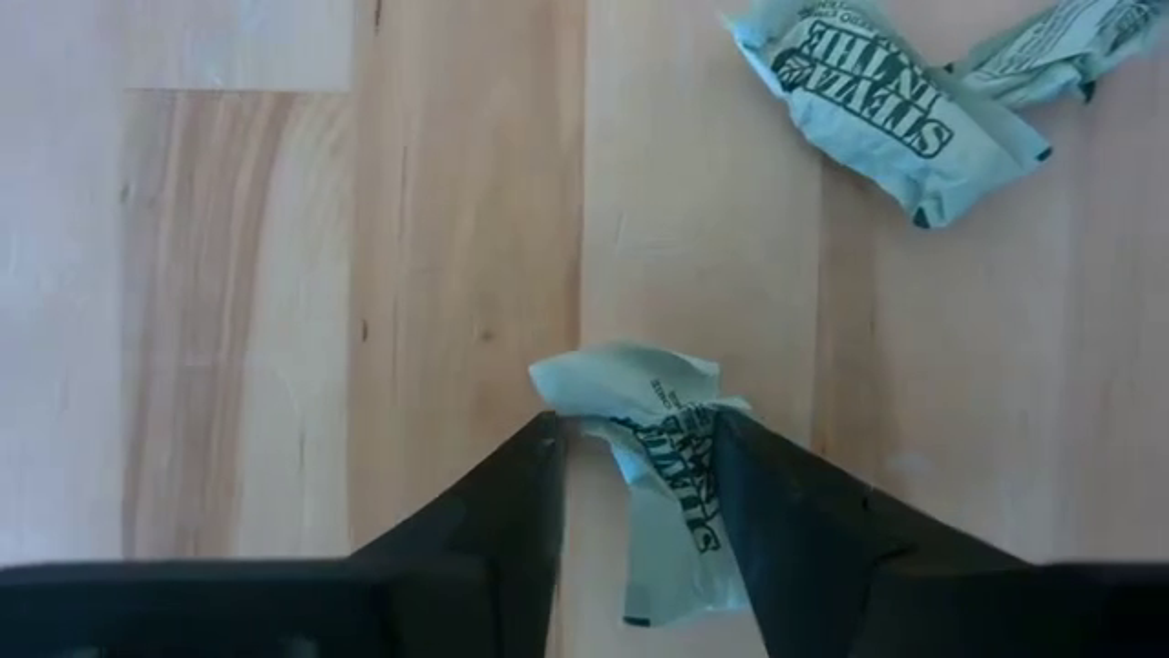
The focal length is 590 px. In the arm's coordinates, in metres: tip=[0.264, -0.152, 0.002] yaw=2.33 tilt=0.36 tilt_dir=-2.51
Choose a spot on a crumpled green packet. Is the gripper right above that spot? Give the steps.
Crumpled green packet: pixel (662, 485)
Where the gripper would land: (644, 438)
Error right in the image ≈ 0.003 m
Error up in the image ≈ -0.008 m
Image right, in the arm's axes = (cos(yaw), sin(yaw)) = (cos(2.33), sin(2.33)) = (-0.688, 0.725)
Image up, in the arm's axes = (-sin(yaw), cos(yaw)) = (-0.725, -0.688)
Move = error right × image right + error up × image up = 0.003 × (-0.688, 0.725) + (-0.008) × (-0.725, -0.688) = (0.004, 0.008) m
Goal = tip + move = (0.264, -0.152) + (0.004, 0.008) = (0.268, -0.144) m
Distance to move = √(0.004² + 0.008²) = 0.009 m
Lined up (within 0.02 m)? 0.009 < 0.02, so yes
